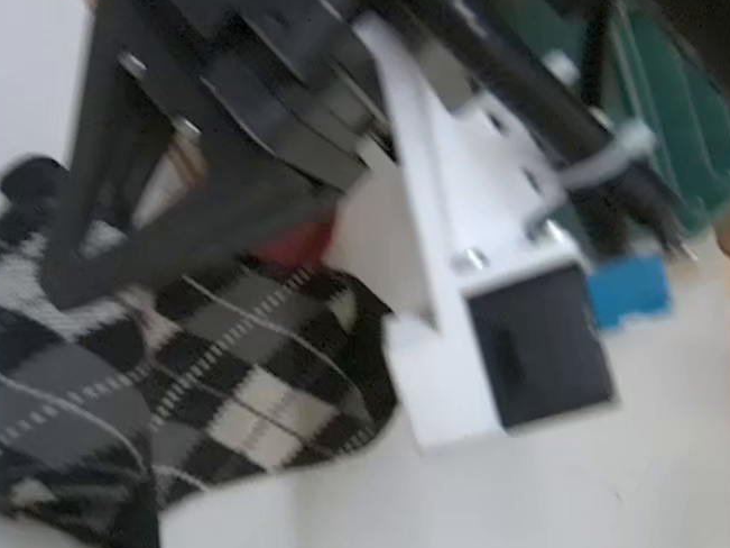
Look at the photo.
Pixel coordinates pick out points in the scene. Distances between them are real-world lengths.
[INFO] the spot at [555, 125] distance from the spot at [11, 227]: 154 mm.
[INFO] closer one (the spot at [555, 125], the spot at [250, 316]): The spot at [555, 125].
[INFO] farther from lens, the spot at [182, 405] or the spot at [351, 338]: The spot at [351, 338].
[INFO] Euclidean the spot at [308, 385]–the spot at [182, 405]: 59 mm.
[INFO] camera distance the spot at [308, 385] minus the spot at [11, 227]: 75 mm.
[INFO] the spot at [269, 140] camera distance: 156 mm.
[INFO] true distance the spot at [351, 338] to the spot at [269, 140]: 159 mm.
